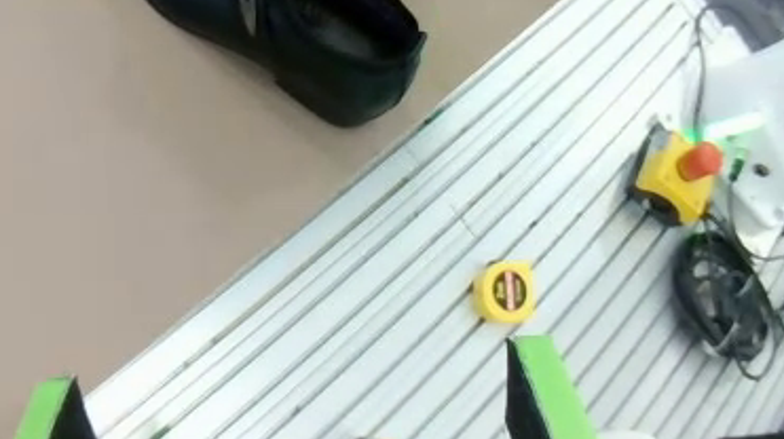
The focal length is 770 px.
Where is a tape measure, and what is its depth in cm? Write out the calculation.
Pixel: (501, 292)
Edges: (502, 262), (502, 321)
Apparent size = 321 − 262 = 59 px
Real size ≈ 5.6 cm
Distance = focal length × real size ÷ apparent size = 770 × 5.6 ÷ 59 = 73.1 cm
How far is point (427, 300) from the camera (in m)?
0.698
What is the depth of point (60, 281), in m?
0.468
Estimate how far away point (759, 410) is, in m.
0.793
